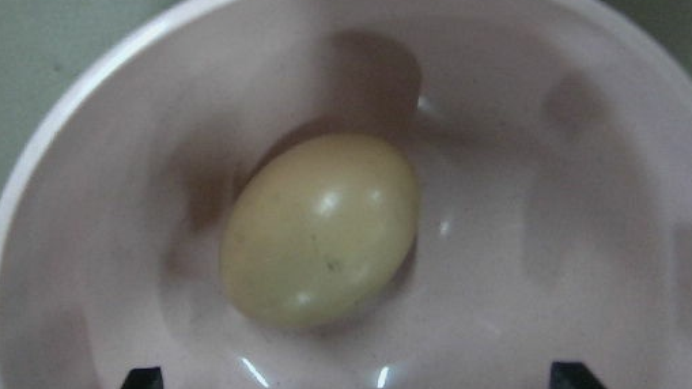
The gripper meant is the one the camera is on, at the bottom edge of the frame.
(1) How much space is there between your fingertips and the pink bowl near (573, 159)? Use cm. Format: JSON
Solution: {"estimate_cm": 7.7}
(2) How far off are the gripper fingertips from the egg? Use cm. Format: JSON
Solution: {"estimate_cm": 4.3}
